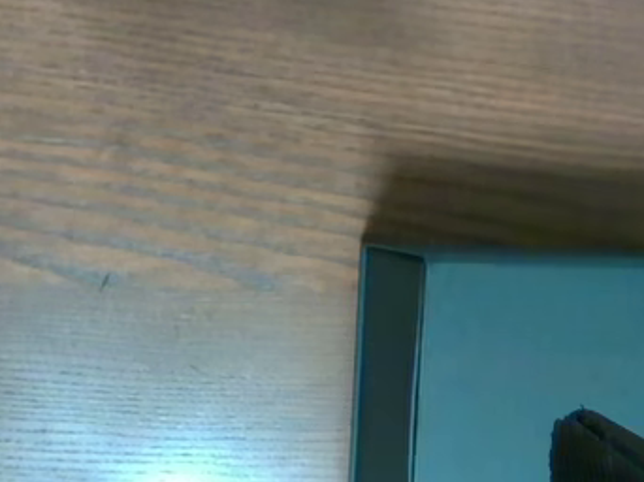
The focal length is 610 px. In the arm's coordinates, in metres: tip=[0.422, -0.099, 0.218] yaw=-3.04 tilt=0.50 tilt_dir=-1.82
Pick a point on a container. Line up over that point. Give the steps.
Container: at (592, 392)
Going straight down, the gripper lands at: (177, 291)
Error right in the picture ~ 0.173 m
Error up in the picture ~ -0.037 m
Picture right, in the arm's axes = (cos(yaw), sin(yaw)) = (cos(-3.04), sin(-3.04)) = (-0.995, -0.101)
Picture up, in the arm's axes = (-sin(yaw), cos(yaw)) = (0.101, -0.995)
Move = error right * picture right + error up * picture up = 0.173 * (-0.995, -0.101) + (-0.037) * (0.101, -0.995) = (-0.176, 0.019) m
Target = tip + move = (0.422, -0.099) + (-0.176, 0.019) = (0.246, -0.080) m
Length of the move = sqrt((-0.176)**2 + 0.019**2) = 0.177 m
Lined up before the move (within 0.02 m)? 0.177 >= 0.02, so no
